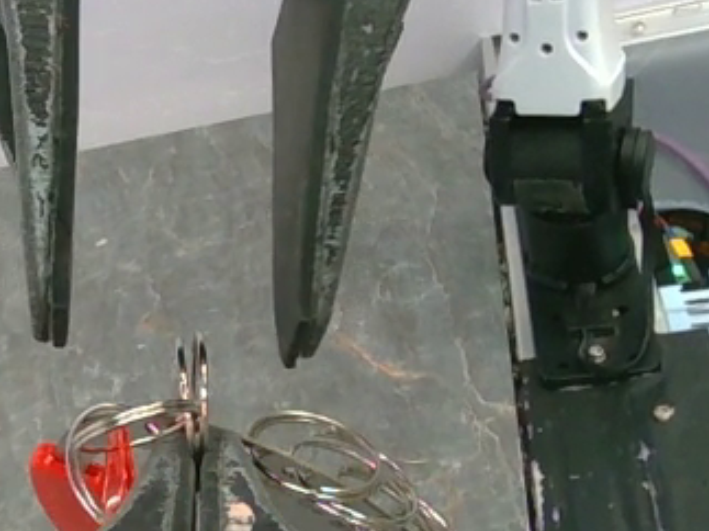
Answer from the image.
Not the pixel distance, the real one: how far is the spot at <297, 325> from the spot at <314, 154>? 2.4 centimetres.
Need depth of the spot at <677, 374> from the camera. 58.4 centimetres.
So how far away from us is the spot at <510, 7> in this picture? 51.8 centimetres.
